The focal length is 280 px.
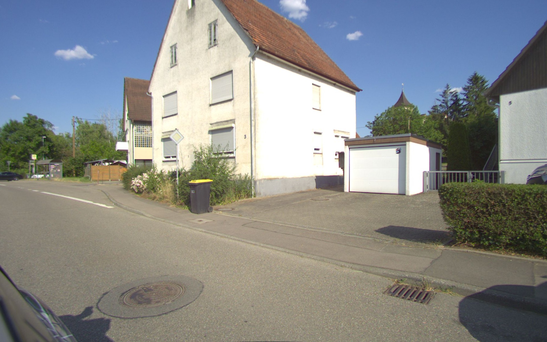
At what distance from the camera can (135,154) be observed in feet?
101

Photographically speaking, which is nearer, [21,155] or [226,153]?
[226,153]

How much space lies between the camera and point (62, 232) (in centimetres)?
740

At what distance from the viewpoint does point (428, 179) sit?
13024 mm

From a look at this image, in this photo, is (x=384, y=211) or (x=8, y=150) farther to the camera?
(x=8, y=150)

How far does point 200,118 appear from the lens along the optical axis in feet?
51.1

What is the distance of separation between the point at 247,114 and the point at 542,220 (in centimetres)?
1068

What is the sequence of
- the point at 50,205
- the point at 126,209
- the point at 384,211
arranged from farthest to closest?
the point at 50,205 > the point at 126,209 > the point at 384,211

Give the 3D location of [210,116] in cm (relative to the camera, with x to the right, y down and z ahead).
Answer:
(-305, -274, 1490)

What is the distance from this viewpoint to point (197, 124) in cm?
1581

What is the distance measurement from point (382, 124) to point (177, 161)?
60.7 meters

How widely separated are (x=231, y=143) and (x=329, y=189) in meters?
6.35

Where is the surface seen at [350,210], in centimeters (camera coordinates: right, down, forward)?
(267, 128, 931)

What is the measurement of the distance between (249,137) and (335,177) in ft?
24.1

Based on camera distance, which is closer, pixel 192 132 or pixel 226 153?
pixel 226 153

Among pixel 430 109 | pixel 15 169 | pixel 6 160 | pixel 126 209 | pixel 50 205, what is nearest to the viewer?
pixel 126 209

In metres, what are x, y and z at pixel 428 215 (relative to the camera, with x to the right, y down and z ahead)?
(4.59, 1.27, 8.19)

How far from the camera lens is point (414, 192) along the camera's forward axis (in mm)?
12177

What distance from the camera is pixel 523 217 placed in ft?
13.7

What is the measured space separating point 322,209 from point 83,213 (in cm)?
900

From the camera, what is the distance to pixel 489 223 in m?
4.63

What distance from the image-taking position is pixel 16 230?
25.4 feet

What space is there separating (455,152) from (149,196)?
17.6m
